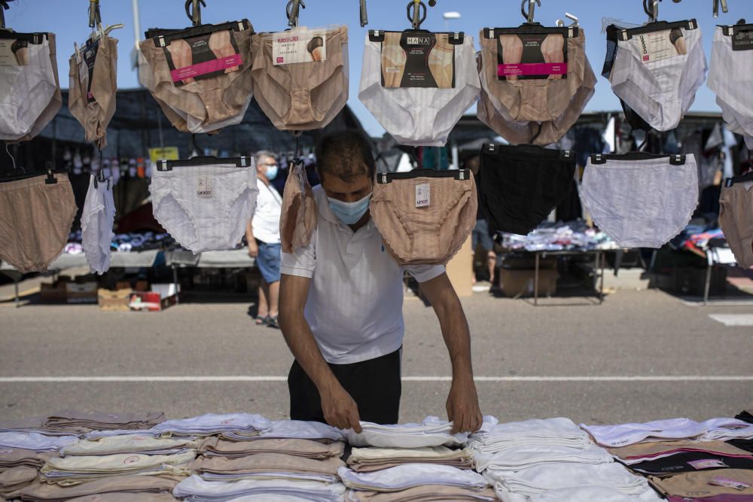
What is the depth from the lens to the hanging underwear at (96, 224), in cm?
213.5
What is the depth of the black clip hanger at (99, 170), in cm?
213.3
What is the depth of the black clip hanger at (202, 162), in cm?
205.1
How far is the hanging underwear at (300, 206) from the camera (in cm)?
198.1
